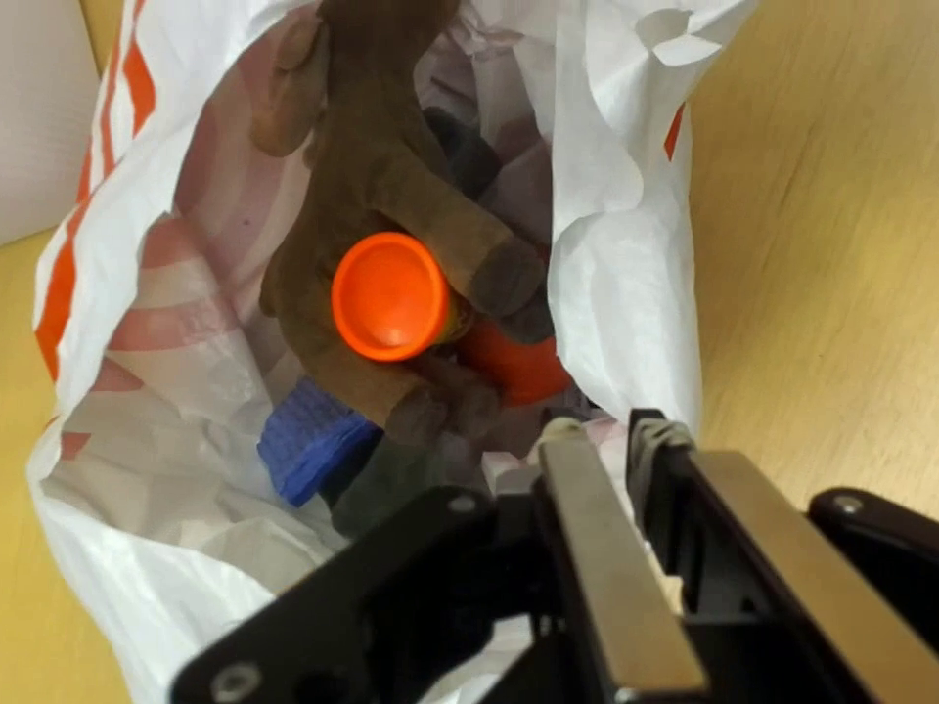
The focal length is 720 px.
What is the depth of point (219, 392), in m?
0.368
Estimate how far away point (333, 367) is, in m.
0.293
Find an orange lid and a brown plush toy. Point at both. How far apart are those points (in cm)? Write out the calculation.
Orange lid: pixel (390, 289), depth: about 27.6 cm
Brown plush toy: pixel (351, 50), depth: about 28.5 cm
Difference across the image: about 9.7 cm
Depth difference = 28.5 - 27.6 = 0.9 cm
Total distance = sqrt(difference across the image^2 + depth difference^2) = sqrt(9.7^2 + 0.9^2) = 9.7 cm
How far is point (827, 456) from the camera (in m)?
0.355
